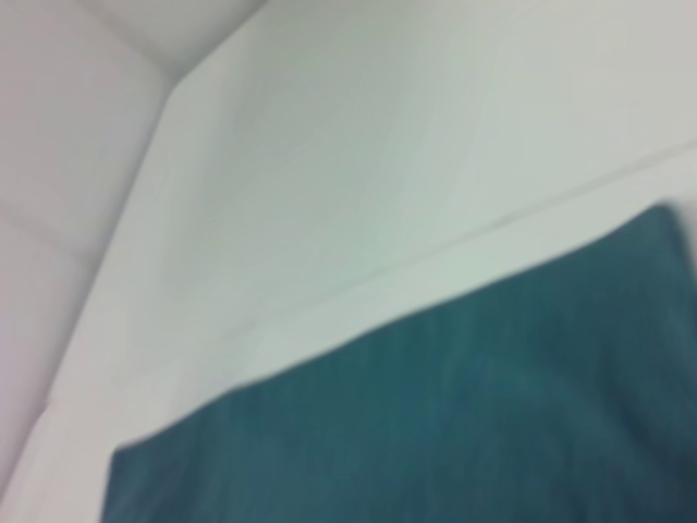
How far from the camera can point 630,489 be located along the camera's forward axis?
10.92 inches

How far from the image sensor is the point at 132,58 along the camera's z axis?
109.5cm

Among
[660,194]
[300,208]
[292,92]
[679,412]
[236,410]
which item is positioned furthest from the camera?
[292,92]

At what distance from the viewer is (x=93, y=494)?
0.623 metres

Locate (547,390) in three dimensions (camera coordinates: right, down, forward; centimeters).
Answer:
(9.6, 6.3, 33.1)

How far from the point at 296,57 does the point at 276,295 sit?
36.4 cm

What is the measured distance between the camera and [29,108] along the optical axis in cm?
96.0

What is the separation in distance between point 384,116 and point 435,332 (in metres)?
0.247

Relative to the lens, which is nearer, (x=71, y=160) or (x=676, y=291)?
(x=676, y=291)

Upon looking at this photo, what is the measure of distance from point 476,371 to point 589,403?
0.237 ft

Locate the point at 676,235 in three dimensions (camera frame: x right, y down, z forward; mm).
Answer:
(155, -14, 322)

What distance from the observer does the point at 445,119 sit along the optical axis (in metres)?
0.512

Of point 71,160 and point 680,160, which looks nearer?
point 680,160

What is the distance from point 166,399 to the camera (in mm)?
613

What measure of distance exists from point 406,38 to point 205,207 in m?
0.311

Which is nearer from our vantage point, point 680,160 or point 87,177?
point 680,160

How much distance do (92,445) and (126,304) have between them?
187 mm

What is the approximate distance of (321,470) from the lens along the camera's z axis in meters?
0.417

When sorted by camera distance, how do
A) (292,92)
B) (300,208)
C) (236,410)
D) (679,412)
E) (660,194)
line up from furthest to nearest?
(292,92) → (300,208) → (236,410) → (660,194) → (679,412)

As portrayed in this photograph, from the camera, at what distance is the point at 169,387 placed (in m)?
0.621

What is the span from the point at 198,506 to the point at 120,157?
0.697m

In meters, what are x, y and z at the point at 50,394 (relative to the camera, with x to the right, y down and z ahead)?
(-0.385, 0.165, 0.842)

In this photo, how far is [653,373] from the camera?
295 mm
